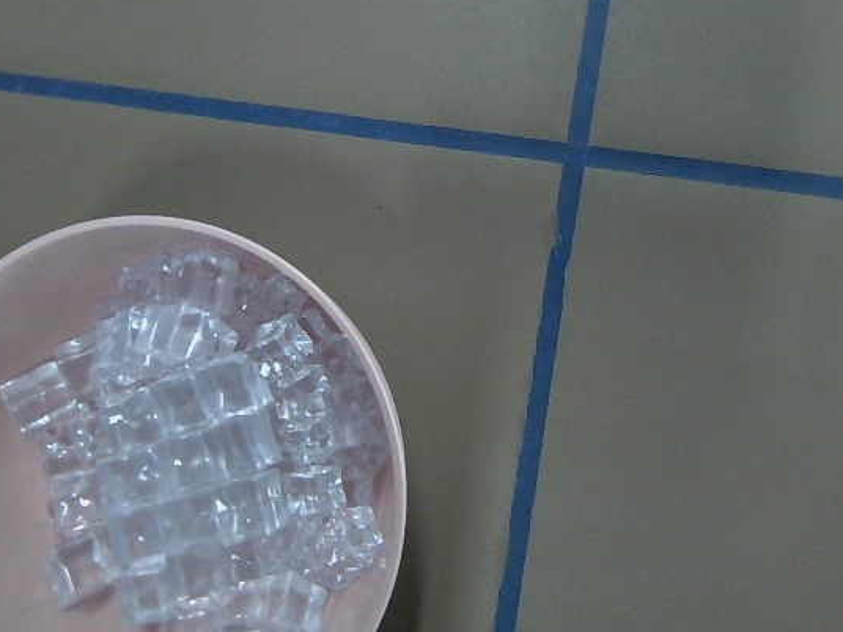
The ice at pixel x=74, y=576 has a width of two centimetres.
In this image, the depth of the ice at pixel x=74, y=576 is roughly thirty-two centimetres.
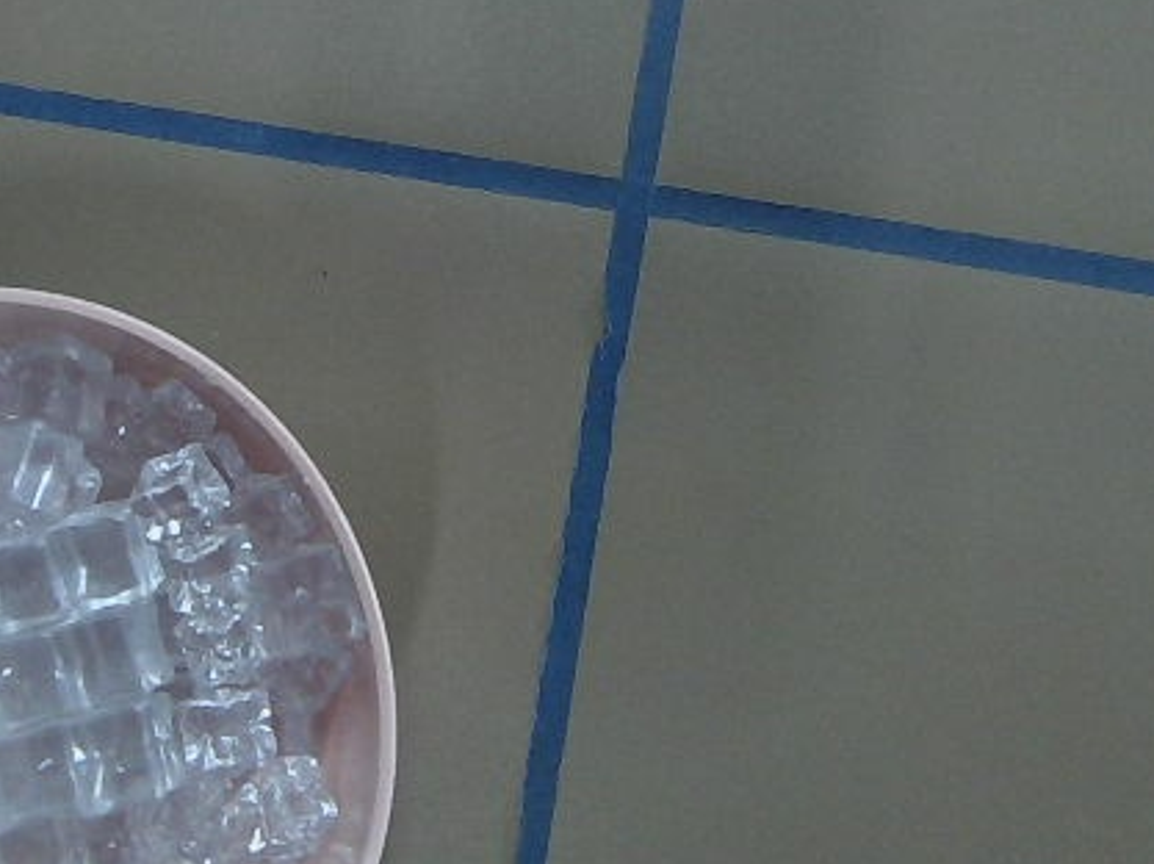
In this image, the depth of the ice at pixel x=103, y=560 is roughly thirty-three centimetres.
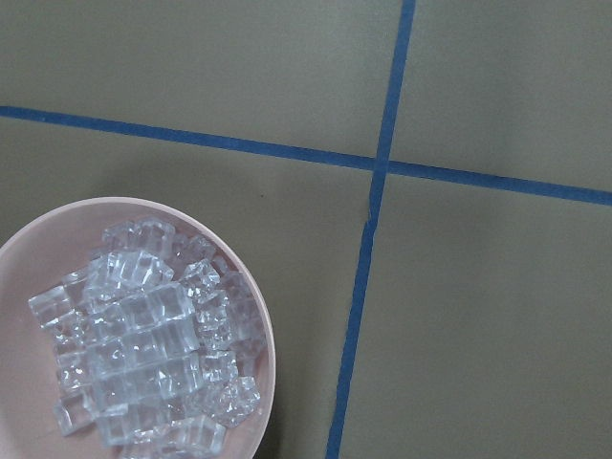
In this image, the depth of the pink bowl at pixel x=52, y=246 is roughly thirty centimetres.
